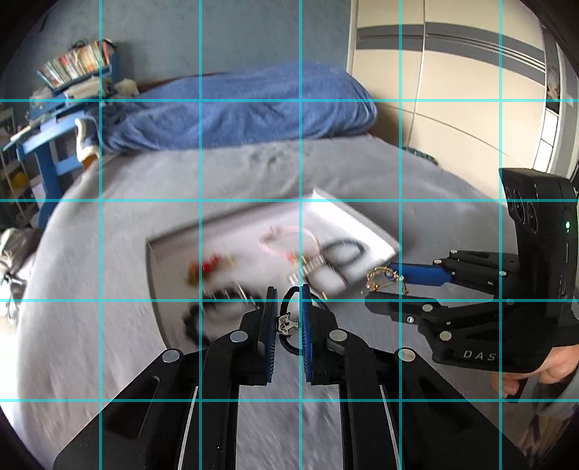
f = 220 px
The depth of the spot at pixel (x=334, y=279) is 11 inches.
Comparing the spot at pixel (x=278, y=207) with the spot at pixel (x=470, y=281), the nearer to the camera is the spot at pixel (x=470, y=281).
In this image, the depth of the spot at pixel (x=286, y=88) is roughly 35 inches.
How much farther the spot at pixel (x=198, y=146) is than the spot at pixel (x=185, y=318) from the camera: 22 inches.
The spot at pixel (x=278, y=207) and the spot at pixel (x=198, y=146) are 24 inches apart.
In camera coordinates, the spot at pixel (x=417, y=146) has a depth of 50 inches.
